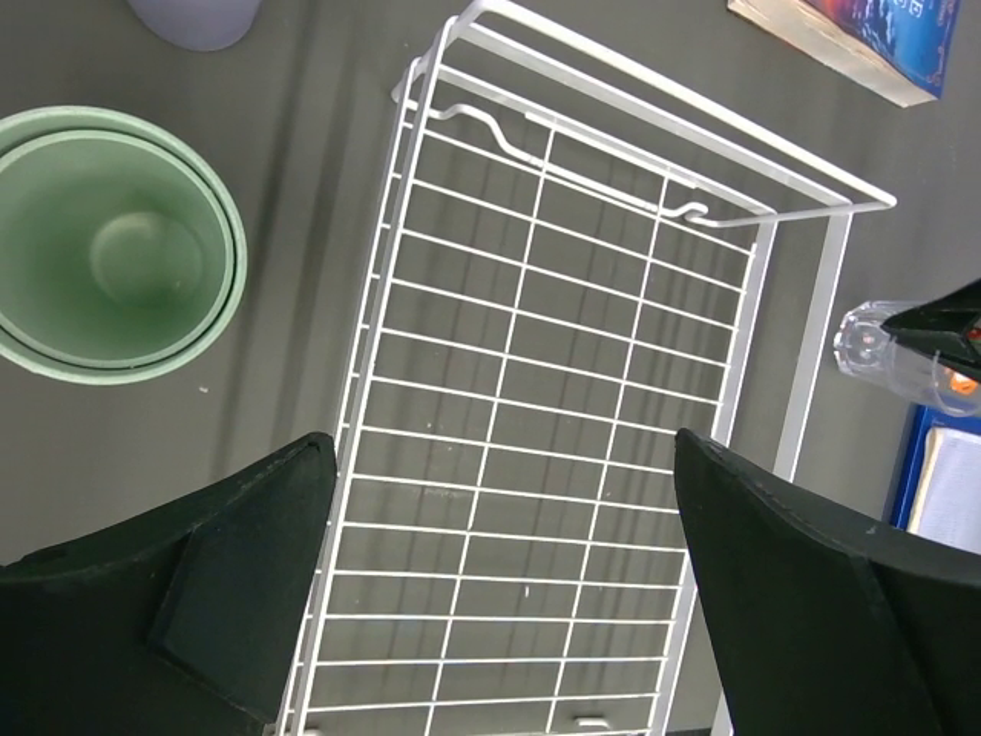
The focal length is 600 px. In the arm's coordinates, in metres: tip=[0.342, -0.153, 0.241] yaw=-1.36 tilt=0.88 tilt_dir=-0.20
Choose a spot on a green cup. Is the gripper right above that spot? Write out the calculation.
Green cup: pixel (124, 238)
Where the gripper would land: (343, 374)
Offset right in the image ~ -0.108 m
Offset up in the image ~ 0.074 m
Image right, in the arm's axes = (cos(yaw), sin(yaw)) = (cos(-1.36), sin(-1.36)) = (0.209, -0.978)
Image up, in the arm's axes = (-sin(yaw), cos(yaw)) = (0.978, 0.209)
Move = offset right * image right + offset up * image up = -0.108 * (0.209, -0.978) + 0.074 * (0.978, 0.209) = (0.050, 0.121) m
Target = tip + move = (0.342, -0.153) + (0.050, 0.121) = (0.392, -0.032) m
Length of the move = sqrt(0.050**2 + 0.121**2) = 0.131 m
Lined up (within 0.02 m)? 0.131 >= 0.02, so no
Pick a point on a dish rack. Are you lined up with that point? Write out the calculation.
Dish rack: pixel (574, 236)
Where the gripper would land: (343, 374)
Offset right in the image ~ 0.152 m
Offset up in the image ~ 0.086 m
Image right, in the arm's axes = (cos(yaw), sin(yaw)) = (cos(-1.36), sin(-1.36)) = (0.209, -0.978)
Image up, in the arm's axes = (-sin(yaw), cos(yaw)) = (0.978, 0.209)
Move = offset right * image right + offset up * image up = 0.152 * (0.209, -0.978) + 0.086 * (0.978, 0.209) = (0.116, -0.131) m
Target = tip + move = (0.342, -0.153) + (0.116, -0.131) = (0.458, -0.284) m
Length of the move = sqrt(0.116**2 + (-0.131)**2) = 0.175 m
Lined up (within 0.02 m)? 0.175 >= 0.02, so no
